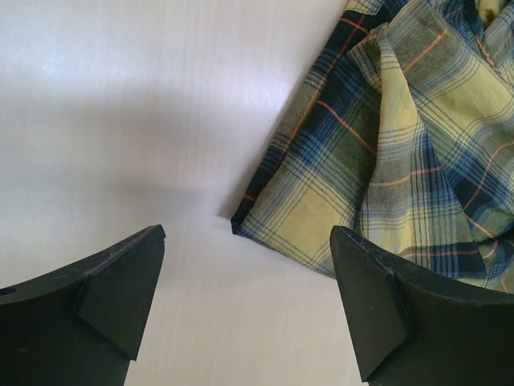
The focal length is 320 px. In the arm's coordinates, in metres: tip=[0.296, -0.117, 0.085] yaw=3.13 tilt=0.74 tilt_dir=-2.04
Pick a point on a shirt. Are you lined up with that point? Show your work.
Shirt: at (401, 145)
Spot straight below the gripper: (212, 199)
Gap right in the picture ≈ 0.106 m
Gap up in the picture ≈ 0.036 m
Picture right, in the arm's axes = (cos(yaw), sin(yaw)) = (cos(3.13), sin(3.13)) = (-1.000, 0.012)
Picture up, in the arm's axes = (-sin(yaw), cos(yaw)) = (-0.012, -1.000)
Move = gap right × picture right + gap up × picture up = 0.106 × (-1.000, 0.012) + 0.036 × (-0.012, -1.000) = (-0.106, -0.035) m
Goal = tip + move = (0.296, -0.117) + (-0.106, -0.035) = (0.190, -0.152) m
Length of the move = √((-0.106)² + (-0.035)²) = 0.112 m
Lined up (within 0.02 m)? 0.112 ≥ 0.02, so no
